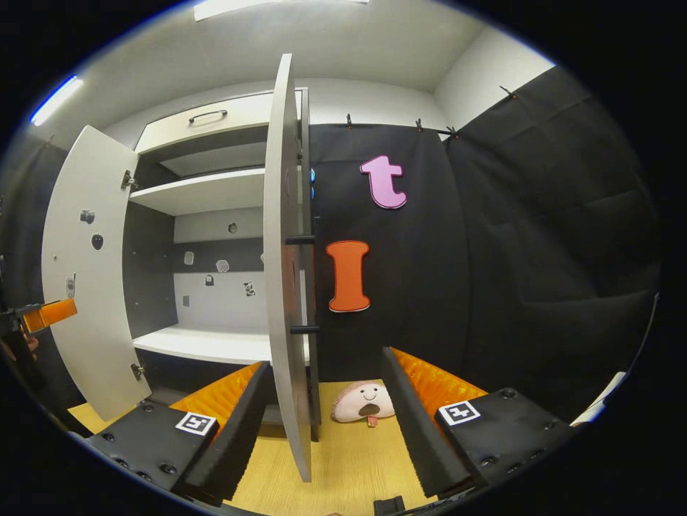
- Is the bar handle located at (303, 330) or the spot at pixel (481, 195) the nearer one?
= bar handle located at (303, 330)
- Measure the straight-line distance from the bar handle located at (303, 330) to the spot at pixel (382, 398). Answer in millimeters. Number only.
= 584
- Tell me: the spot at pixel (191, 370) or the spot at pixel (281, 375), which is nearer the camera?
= spot at pixel (281, 375)
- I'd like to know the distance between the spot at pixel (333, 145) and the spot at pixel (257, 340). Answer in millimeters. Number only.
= 970
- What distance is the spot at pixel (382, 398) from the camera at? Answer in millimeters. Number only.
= 582
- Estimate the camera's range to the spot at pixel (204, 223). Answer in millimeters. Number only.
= 726
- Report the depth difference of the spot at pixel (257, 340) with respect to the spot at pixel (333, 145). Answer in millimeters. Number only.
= -391
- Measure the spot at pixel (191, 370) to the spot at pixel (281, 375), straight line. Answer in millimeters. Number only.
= 692
